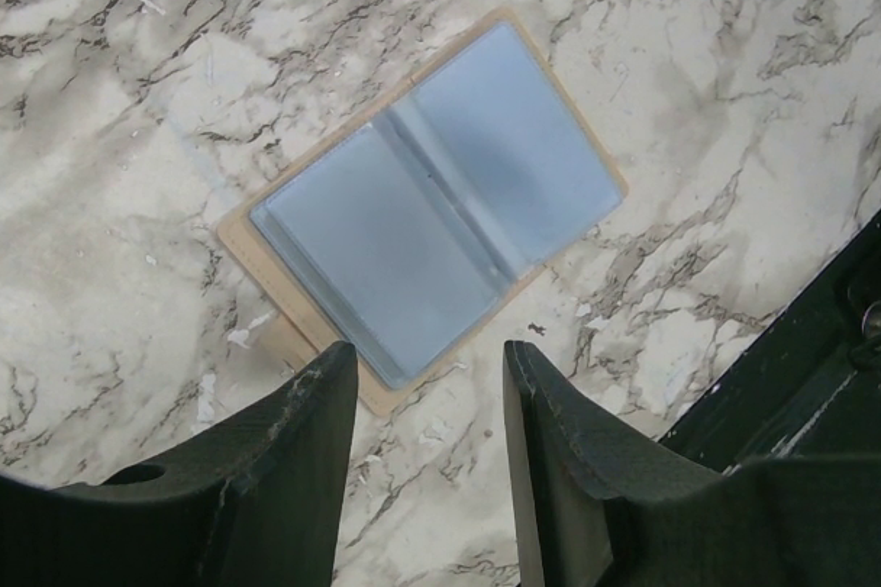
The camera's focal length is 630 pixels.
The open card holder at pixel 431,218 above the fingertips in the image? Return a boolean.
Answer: true
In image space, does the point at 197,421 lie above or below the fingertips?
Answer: below
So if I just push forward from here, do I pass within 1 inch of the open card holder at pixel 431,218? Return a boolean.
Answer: false
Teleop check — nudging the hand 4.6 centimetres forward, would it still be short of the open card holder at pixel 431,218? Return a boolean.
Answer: true
